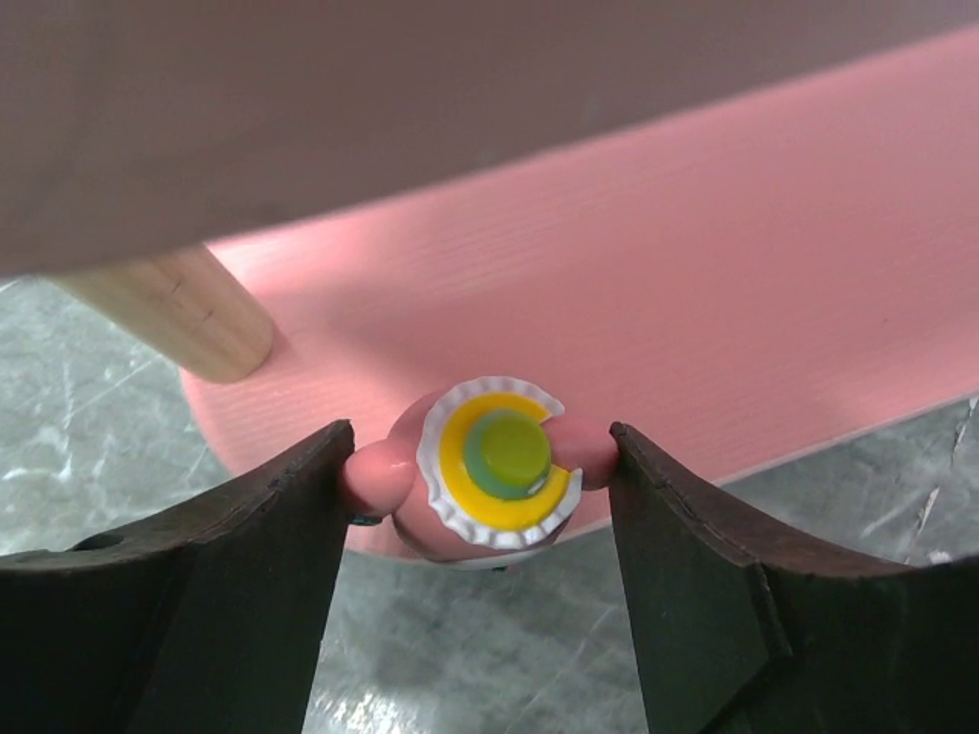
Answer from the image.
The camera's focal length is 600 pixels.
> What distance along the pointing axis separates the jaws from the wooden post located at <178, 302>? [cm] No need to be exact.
2 cm
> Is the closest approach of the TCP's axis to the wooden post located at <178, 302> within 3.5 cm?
no
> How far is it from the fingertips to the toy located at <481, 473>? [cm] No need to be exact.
4 cm
